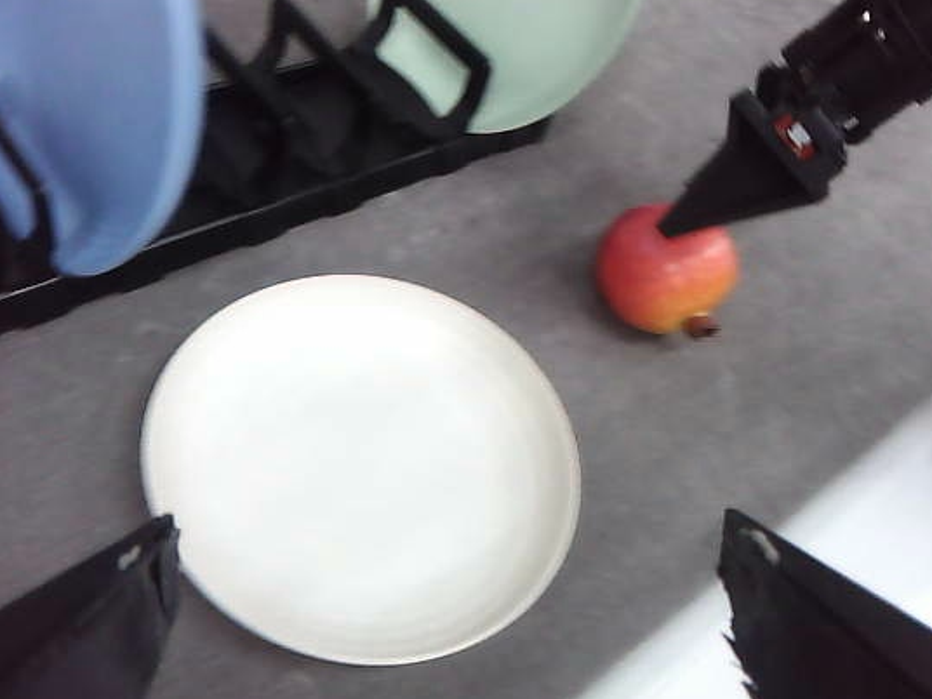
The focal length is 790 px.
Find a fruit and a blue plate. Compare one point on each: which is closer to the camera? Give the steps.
Fruit: pixel (663, 286), depth ≈ 45.1 cm
Blue plate: pixel (72, 25), depth ≈ 38.8 cm
Comparison: 38.8 < 45.1
Answer: blue plate
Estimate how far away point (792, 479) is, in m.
0.458
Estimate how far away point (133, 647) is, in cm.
10.5
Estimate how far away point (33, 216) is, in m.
0.364
